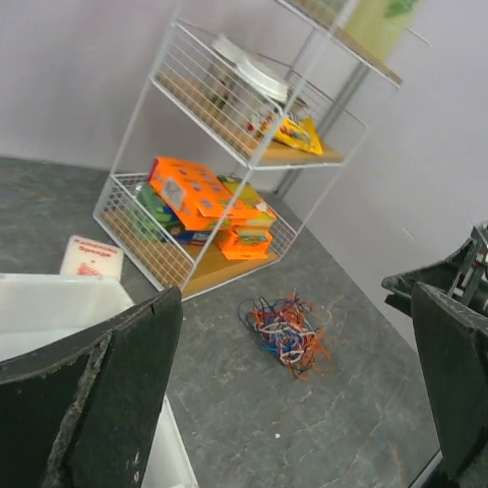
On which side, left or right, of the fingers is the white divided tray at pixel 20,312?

Hmm, left.

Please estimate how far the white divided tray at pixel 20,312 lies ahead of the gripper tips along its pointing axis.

Roughly 12.5 cm.

